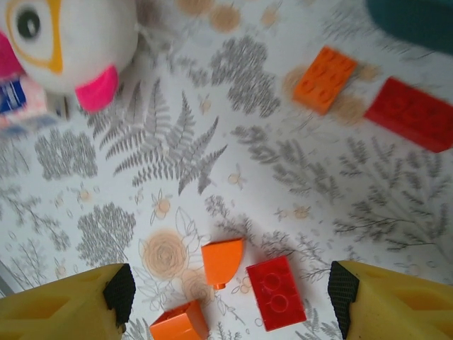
Q1. To avoid crossing, the arm entering from the image's left edge should take which object, the red lego at pixel <414, 124> or the orange wedge?
A1. the orange wedge

Q2. Tapping the striped pink doll on its right side as the camera sees it: will that move the striped pink doll away from the red lego at pixel <414, 124>?
A2. yes

Q3. Suppose a bug flipped the camera feed horizontally. Would the striped pink doll then show up to the left or right of the orange lego at pixel <180, 322>?
A3. right

